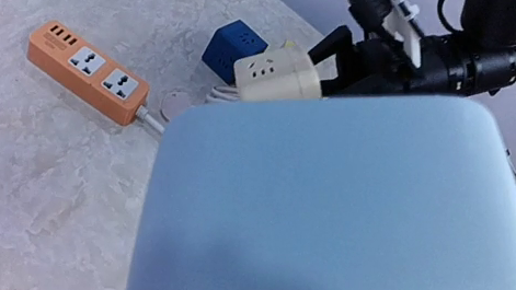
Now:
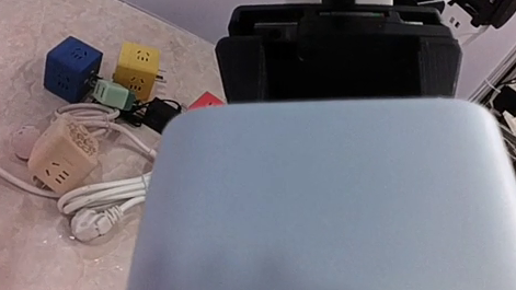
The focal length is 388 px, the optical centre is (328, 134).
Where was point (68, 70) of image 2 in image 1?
[234, 51]
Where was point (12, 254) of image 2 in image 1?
[142, 204]
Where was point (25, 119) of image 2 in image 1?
[179, 83]
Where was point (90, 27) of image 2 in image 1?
[250, 16]
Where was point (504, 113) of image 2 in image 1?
out of view
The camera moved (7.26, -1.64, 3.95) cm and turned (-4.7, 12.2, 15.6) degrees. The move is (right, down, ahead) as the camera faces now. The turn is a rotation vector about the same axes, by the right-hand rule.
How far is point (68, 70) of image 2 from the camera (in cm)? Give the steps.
In image 1: (234, 51)
Lens distortion: too large to triangulate
Depth ≈ 40.8 cm
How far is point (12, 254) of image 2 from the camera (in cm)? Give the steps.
In image 1: (142, 204)
Lens distortion: too large to triangulate
Depth ≈ 27.5 cm
